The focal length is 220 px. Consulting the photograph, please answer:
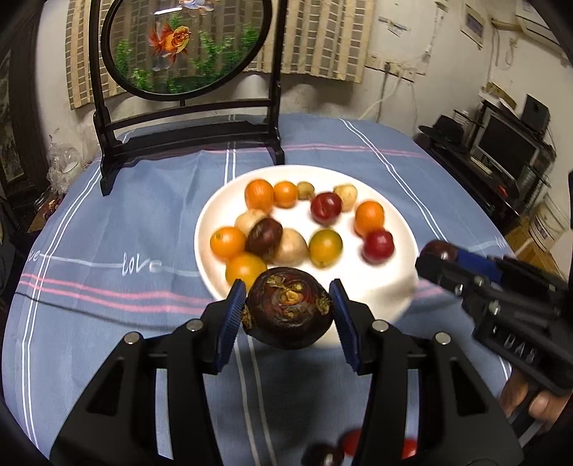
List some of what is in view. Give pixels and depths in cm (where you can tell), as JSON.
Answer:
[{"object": "black-framed round goldfish screen", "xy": [185, 46]}, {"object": "dark brown water chestnut", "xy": [288, 312]}, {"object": "monitor", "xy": [508, 143]}, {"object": "white plate", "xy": [380, 286], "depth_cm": 22.0}]

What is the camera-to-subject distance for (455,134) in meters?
0.849

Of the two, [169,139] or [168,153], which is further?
[168,153]

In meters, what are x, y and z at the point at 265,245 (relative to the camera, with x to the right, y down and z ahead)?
(-0.019, 0.016, 0.198)

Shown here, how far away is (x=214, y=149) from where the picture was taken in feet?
1.339

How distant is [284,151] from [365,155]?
16.6 centimetres

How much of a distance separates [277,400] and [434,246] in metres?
0.170

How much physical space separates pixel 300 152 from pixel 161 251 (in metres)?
0.310

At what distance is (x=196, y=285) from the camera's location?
20.8cm

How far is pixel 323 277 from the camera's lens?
227mm

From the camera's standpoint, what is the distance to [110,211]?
264 mm

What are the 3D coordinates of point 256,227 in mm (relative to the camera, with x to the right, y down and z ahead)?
(-28, 0, 205)

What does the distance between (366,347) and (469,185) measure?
1118 mm

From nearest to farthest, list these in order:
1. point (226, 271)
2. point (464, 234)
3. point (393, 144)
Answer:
point (226, 271) → point (464, 234) → point (393, 144)

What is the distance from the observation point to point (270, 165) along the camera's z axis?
385 mm

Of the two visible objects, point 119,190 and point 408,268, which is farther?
point 119,190

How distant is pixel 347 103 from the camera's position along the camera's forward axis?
0.970m

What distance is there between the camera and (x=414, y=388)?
0.468ft
